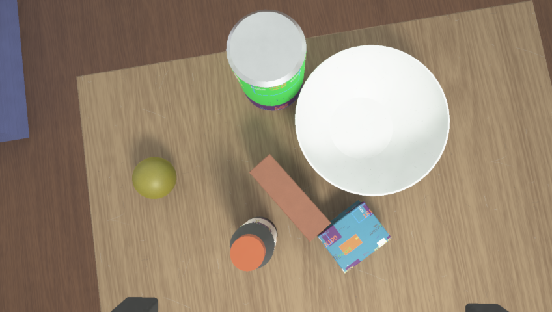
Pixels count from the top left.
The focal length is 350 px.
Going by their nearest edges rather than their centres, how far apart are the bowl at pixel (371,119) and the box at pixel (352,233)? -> ~13 millimetres
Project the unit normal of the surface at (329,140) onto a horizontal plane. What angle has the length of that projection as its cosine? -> ~57°
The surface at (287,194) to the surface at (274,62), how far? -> ~128 millimetres
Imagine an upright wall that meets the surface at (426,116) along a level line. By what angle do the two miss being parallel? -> ~35°
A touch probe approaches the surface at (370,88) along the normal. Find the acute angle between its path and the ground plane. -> ~55°
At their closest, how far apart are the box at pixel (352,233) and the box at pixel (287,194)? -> ~6 millimetres
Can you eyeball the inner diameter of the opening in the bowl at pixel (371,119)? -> ~154 millimetres
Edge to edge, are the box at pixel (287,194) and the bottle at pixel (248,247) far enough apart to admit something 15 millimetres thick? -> yep
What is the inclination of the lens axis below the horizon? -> ~85°
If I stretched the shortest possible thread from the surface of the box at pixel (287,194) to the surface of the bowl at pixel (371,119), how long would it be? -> ~23 millimetres
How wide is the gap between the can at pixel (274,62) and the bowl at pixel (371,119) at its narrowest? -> ~5 millimetres
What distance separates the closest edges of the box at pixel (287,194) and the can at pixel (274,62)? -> ~57 millimetres
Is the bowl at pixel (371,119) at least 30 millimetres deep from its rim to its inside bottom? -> yep
